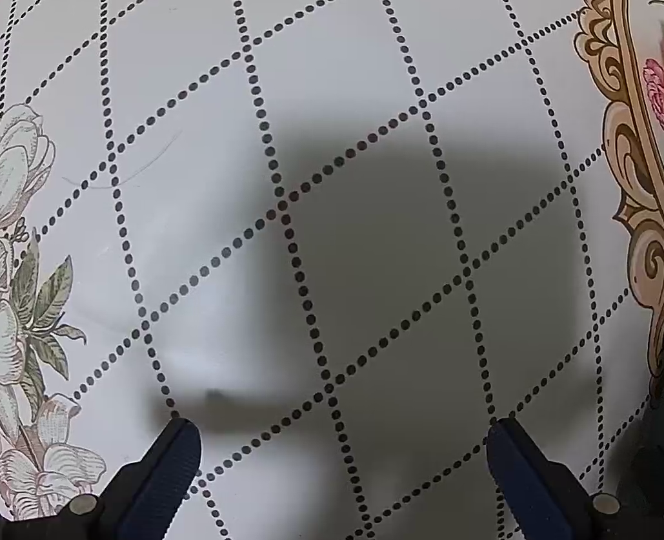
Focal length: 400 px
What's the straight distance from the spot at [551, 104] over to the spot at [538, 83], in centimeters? It comes to 1.6 cm.
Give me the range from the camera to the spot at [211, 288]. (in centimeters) It's 19.1 cm away.
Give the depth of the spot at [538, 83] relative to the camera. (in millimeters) That's 206 mm.
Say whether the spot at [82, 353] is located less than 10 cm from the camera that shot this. No.
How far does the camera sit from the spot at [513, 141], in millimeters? Roughly 204 mm.
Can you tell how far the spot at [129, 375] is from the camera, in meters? Around 0.187 m.
